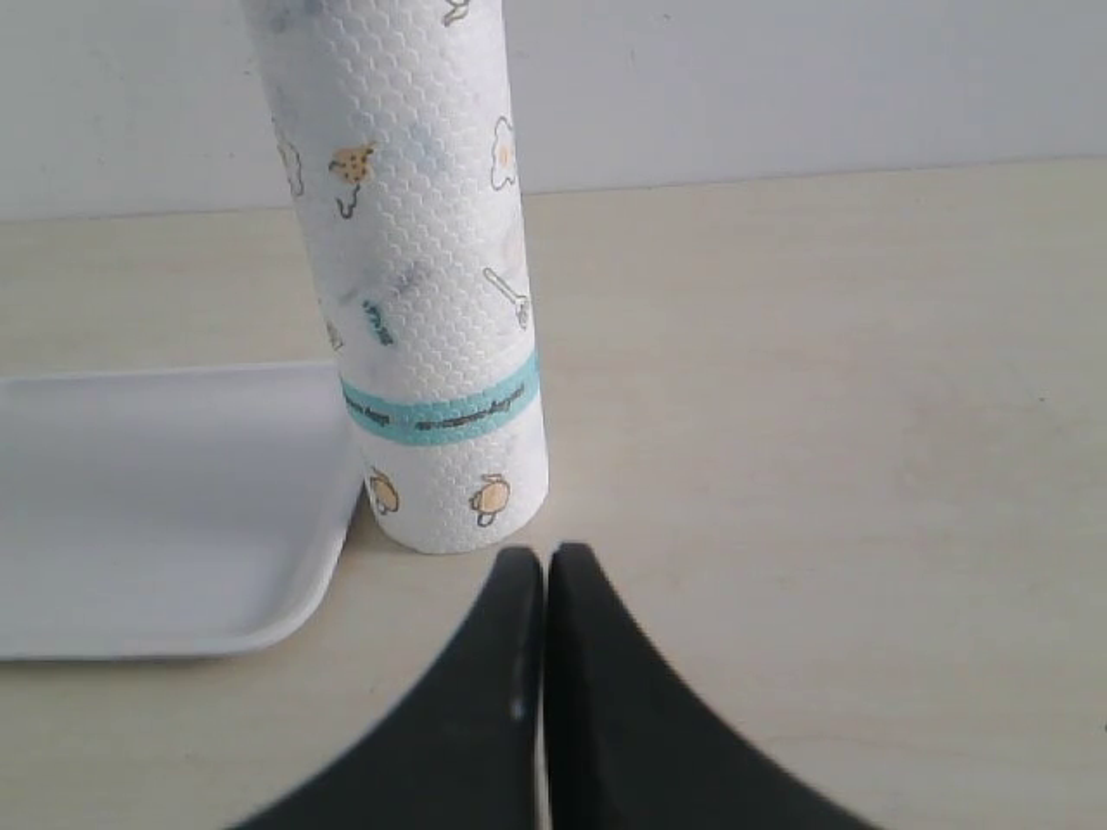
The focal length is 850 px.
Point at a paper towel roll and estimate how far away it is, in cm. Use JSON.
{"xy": [386, 90], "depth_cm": 25.7}
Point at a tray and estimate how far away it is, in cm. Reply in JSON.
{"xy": [179, 502], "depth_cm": 40.6}
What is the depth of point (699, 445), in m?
0.406
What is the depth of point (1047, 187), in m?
0.595
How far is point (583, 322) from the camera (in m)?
0.511
